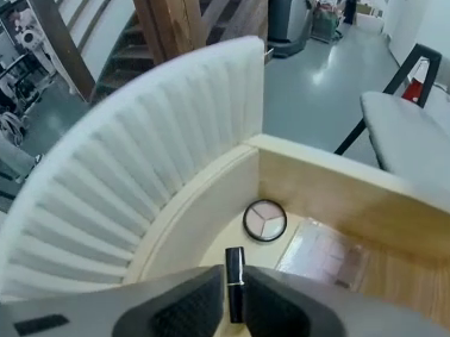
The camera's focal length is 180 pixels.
Is the round compact small enough across to fit a 20 mm opening? (yes/no) Answer: no
Quick one: the flat palette or the drawer, which is farther out from the camera? Answer: the flat palette
What's the straight distance from the drawer near (373, 195) over to the flat palette near (322, 259) in millimeters? Answer: approx. 95 mm
